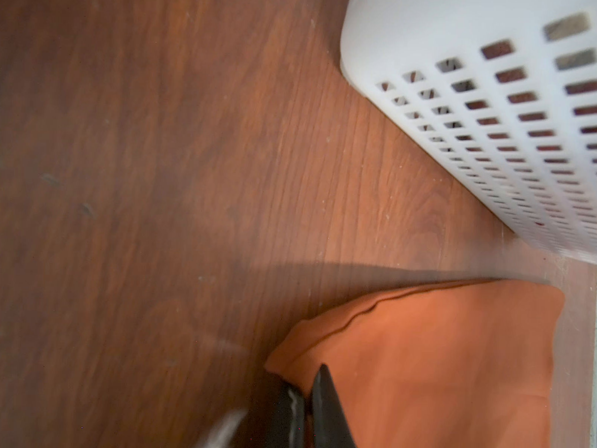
- Judge whether the basket at pixel (537, 115) lies more than 4cm away from the camera. True or false?
- true
- Give me the range from the camera to the spot at pixel (443, 316). In cm, please.
- 15.7cm
- In terms of distance from the camera, does the spot at pixel (472, 221) exceed the spot at pixel (555, 376)? True or false?
- false
- Which is nearer in depth, the spot at pixel (19, 413) or the spot at pixel (420, 68)?
- the spot at pixel (19, 413)
- distance from the spot at pixel (23, 209) to the basket at pixel (537, 115) in cm?
- 15.4cm
- How far off is the spot at pixel (315, 27) from whoever took this picture in cm?
- 11.2cm
